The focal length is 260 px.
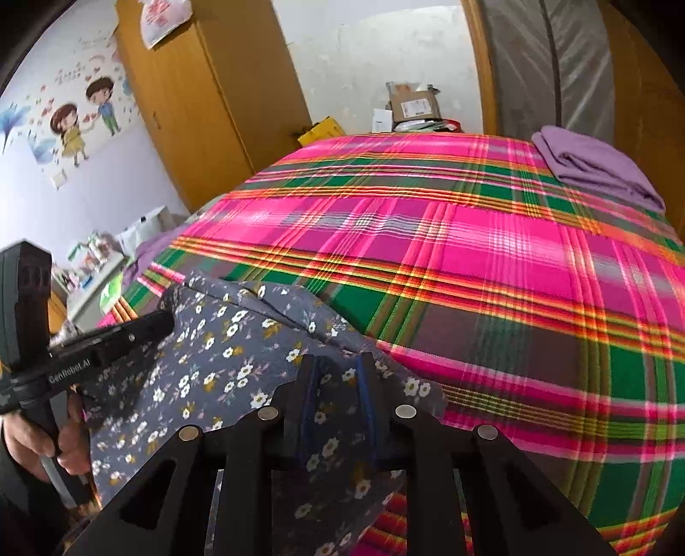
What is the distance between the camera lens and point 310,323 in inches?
6.22

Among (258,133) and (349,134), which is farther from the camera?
(349,134)

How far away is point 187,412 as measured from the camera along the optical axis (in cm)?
12.8

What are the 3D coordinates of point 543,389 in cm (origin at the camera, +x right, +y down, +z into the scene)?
(11.1, 5.2, 10.7)

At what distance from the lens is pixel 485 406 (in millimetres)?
114

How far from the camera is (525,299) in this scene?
0.489ft

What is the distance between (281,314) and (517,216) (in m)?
0.233

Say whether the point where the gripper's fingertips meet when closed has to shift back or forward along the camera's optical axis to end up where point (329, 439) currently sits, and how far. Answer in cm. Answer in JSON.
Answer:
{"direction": "back", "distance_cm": 2.9}

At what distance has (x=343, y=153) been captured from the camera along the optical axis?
0.446m

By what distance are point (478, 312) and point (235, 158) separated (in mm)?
1224

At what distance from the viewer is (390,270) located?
7.90 inches

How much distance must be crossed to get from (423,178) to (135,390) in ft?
1.240

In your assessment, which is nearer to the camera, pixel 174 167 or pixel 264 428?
pixel 264 428

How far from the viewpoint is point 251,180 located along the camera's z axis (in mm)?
469

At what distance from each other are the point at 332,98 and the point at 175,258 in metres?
1.330

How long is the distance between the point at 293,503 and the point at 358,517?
1.10 inches

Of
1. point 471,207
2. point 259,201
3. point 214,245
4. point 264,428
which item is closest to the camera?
point 264,428

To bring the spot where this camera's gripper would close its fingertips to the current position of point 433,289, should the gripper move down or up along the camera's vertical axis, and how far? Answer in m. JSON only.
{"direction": "up", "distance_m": 0.040}

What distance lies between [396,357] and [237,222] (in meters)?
0.295

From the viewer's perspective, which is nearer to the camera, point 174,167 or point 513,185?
point 513,185

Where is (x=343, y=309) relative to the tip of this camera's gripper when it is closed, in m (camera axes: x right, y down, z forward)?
(0.000, -0.026, 0.056)

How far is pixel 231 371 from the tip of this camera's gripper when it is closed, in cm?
6.8

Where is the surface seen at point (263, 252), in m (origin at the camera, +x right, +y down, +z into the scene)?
(-0.082, -0.043, 0.265)

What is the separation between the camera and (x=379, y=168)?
0.353 metres

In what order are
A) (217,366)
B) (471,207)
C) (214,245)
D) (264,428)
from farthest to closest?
(214,245), (471,207), (217,366), (264,428)

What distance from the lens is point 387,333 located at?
0.163 m

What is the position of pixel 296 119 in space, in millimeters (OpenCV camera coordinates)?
(-249, -964, 1215)
